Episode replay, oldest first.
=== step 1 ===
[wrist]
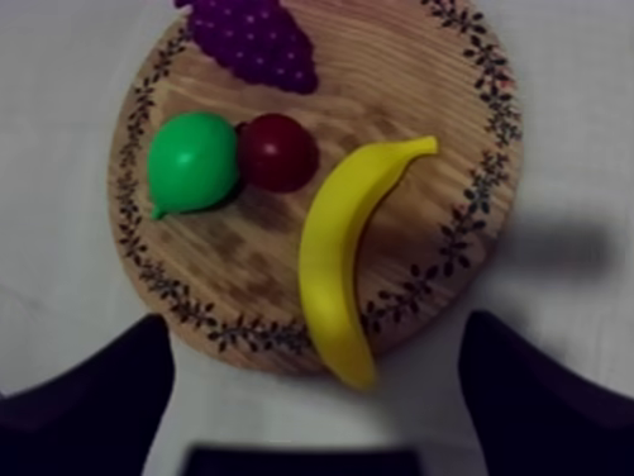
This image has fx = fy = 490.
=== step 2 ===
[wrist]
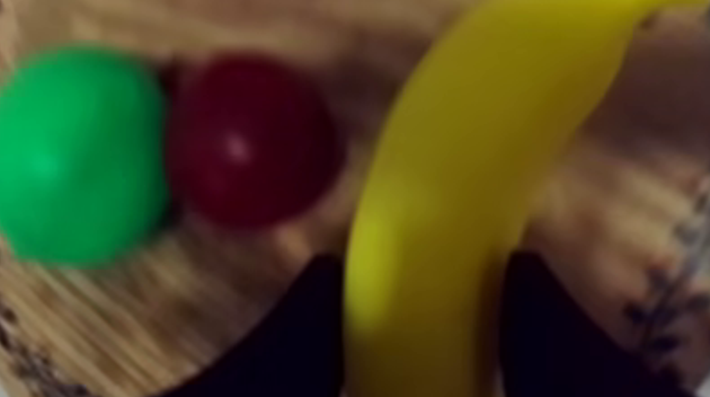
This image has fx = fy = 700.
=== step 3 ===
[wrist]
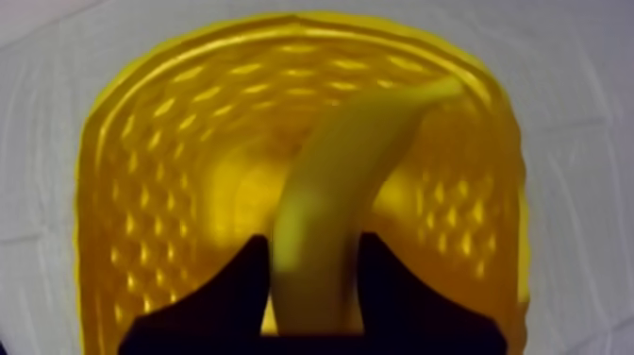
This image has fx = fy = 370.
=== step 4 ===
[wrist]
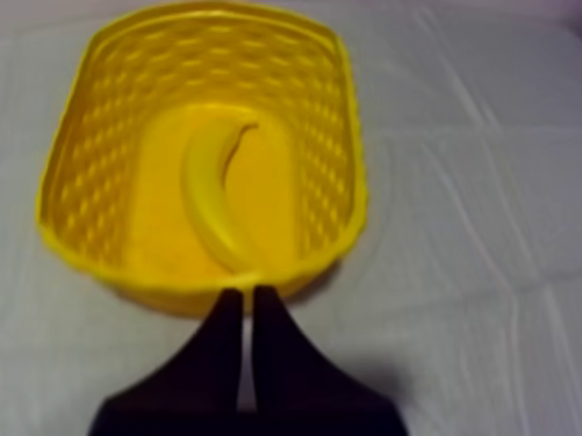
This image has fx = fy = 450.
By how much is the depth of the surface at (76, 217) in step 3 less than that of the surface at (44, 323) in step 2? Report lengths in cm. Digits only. 11.3
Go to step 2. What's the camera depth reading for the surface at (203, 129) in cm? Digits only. 16.9
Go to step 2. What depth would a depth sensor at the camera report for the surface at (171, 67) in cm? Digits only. 22.3
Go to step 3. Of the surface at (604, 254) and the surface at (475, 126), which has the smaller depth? surface at (475, 126)
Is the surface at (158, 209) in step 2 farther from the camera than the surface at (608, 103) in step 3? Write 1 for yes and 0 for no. 0
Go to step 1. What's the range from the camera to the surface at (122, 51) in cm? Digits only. 40.9
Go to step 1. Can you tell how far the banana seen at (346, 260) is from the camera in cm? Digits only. 26.8
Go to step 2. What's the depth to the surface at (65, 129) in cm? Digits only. 16.9
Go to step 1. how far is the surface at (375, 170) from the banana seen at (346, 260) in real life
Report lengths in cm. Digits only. 5.3
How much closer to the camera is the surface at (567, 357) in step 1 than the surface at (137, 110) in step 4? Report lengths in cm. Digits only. 9.6
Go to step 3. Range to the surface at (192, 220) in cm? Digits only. 20.9
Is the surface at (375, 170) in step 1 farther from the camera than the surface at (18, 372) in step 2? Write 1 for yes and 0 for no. 1
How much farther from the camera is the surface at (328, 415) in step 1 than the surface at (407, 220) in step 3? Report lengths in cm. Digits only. 8.5
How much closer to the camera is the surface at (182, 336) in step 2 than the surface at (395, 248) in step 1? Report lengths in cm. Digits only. 6.3
